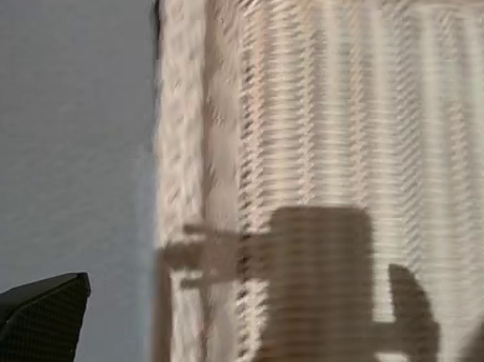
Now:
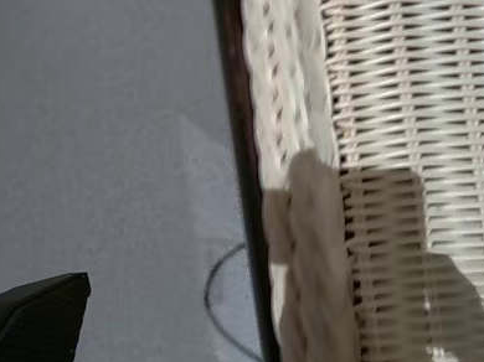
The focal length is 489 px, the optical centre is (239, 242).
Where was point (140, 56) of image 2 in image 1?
[103, 87]
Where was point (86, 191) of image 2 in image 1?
[33, 210]
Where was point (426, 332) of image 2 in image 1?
out of view
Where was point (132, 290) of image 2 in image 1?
hidden
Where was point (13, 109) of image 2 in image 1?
out of view
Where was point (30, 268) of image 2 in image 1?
out of view
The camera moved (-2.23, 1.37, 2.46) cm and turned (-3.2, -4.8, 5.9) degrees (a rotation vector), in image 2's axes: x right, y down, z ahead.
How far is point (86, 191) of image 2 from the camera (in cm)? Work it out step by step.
Match in image 1: (33, 210)
Lens distortion: small
Without the rotation = (33, 210) rotated by (3.2, 4.8, -5.9) degrees = (75, 203)
Parallax in y = 203 - 191 = 12 px
Pixels from centre = 203 - 242 = -39 px
Depth = (focal length · move down - pixels from centre · move ahead) / parallax = (489 · 1.37 - (-39) · 2.46) / 12 = (669.93 - (-95.94)) / 12 = 765.87 / 12 = 63.8 cm
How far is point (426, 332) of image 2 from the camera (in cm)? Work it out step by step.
Match in image 1: out of view, so can't triangulate
Depth ≈ 19.3 cm
